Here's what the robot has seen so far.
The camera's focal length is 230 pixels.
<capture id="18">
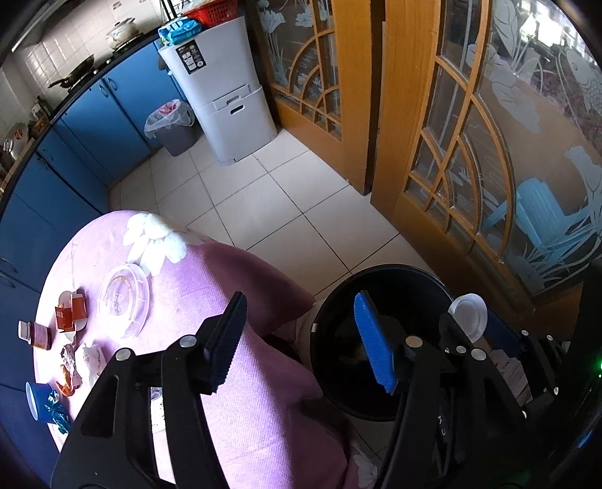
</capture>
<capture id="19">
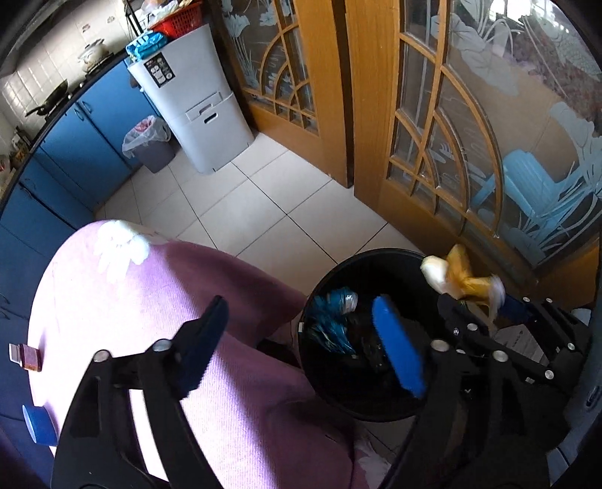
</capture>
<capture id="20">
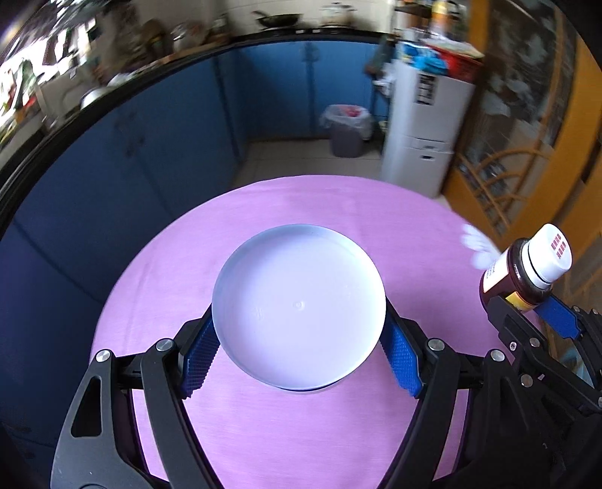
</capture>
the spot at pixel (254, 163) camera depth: 1.422 metres
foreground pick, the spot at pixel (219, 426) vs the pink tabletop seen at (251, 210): the spot at pixel (219, 426)
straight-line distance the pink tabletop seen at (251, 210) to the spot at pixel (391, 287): 0.189 metres
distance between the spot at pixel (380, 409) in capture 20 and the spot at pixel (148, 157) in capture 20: 0.730 metres
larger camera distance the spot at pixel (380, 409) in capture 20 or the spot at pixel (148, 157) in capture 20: the spot at pixel (148, 157) in capture 20
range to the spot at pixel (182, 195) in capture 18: 1.086 metres
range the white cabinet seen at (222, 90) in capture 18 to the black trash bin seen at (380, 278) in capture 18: 0.949 metres
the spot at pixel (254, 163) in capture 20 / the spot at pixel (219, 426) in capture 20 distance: 1.463 metres
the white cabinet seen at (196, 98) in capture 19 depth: 0.763 metres
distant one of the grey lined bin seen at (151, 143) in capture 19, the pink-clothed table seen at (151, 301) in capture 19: the grey lined bin
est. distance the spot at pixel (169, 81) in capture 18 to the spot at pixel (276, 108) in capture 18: 0.750 metres
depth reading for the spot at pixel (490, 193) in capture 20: 0.729 metres
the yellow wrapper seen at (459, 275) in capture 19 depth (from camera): 0.148 metres
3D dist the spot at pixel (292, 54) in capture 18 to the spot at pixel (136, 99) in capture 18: 1.038 metres
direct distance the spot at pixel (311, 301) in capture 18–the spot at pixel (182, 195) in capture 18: 0.893 metres
